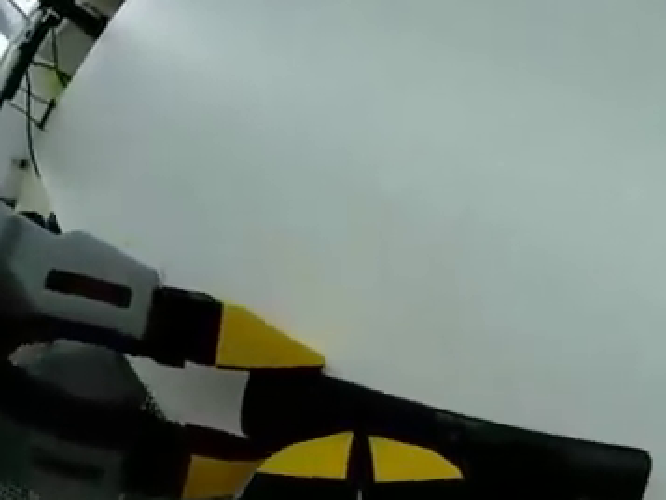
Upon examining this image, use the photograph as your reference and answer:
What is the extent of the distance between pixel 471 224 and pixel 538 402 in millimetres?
68

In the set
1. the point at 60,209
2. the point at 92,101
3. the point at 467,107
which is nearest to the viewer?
the point at 467,107

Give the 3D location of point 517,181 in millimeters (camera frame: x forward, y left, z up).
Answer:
(133, -68, 25)

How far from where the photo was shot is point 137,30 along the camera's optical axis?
383mm

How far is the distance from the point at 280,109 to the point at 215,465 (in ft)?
0.573

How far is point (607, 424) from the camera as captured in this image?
0.316 feet

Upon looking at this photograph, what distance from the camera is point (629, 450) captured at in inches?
3.38

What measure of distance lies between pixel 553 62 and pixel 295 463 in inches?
6.84

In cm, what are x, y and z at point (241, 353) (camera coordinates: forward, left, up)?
(12.4, 3.0, -3.4)

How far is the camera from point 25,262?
8.7cm

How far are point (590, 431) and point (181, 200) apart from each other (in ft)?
0.769

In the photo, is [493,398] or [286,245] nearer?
[493,398]

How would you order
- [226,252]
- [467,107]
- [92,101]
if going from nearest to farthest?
[467,107], [226,252], [92,101]

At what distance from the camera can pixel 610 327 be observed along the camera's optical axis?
104mm

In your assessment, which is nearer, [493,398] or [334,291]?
[493,398]

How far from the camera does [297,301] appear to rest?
16.6 centimetres

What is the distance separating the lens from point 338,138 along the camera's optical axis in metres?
0.178

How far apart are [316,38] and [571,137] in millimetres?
154

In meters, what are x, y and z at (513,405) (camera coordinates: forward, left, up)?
(0.114, -0.059, -0.053)

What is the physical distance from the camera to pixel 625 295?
10.4 cm

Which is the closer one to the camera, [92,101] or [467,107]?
[467,107]

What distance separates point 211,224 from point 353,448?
0.148 meters

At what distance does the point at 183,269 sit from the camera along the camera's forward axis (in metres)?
0.208
